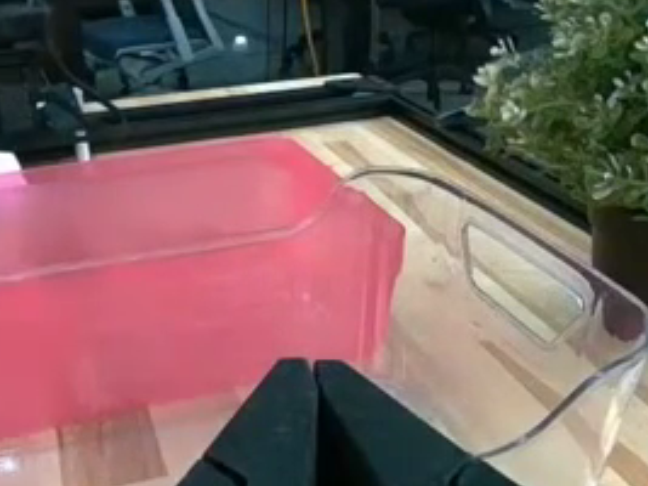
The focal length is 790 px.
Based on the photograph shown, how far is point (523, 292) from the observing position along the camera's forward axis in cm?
46.2

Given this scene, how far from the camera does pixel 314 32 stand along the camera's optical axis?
3.12 meters

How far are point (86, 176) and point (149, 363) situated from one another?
150mm

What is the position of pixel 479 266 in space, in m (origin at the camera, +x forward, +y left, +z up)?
(0.494, -0.094, -0.014)

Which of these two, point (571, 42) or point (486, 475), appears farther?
point (571, 42)

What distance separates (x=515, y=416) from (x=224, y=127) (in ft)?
1.66

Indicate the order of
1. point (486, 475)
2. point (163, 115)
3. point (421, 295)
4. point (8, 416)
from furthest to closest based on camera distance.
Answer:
point (163, 115) > point (421, 295) > point (8, 416) > point (486, 475)

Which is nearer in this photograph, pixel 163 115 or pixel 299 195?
pixel 299 195

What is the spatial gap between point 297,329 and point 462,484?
31.6 cm

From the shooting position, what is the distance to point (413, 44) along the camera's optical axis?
361.9 cm

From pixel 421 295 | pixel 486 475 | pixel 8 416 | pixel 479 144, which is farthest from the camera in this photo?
pixel 479 144

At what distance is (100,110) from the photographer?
79.6 cm

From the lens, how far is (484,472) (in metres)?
0.07

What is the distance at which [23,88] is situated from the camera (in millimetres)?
690

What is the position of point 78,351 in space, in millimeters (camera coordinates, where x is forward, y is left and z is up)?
(344, 110, -49)

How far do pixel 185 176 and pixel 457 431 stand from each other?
232 mm

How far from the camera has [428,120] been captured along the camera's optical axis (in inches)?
29.78

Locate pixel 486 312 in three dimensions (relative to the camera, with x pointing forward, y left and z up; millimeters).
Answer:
(444, -88, -38)

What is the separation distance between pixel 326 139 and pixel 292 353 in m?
0.37

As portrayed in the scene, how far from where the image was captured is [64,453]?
1.110 feet

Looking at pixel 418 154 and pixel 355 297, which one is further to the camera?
pixel 418 154

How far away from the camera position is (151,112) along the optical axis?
81.9 centimetres

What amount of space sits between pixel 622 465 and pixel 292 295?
0.16m
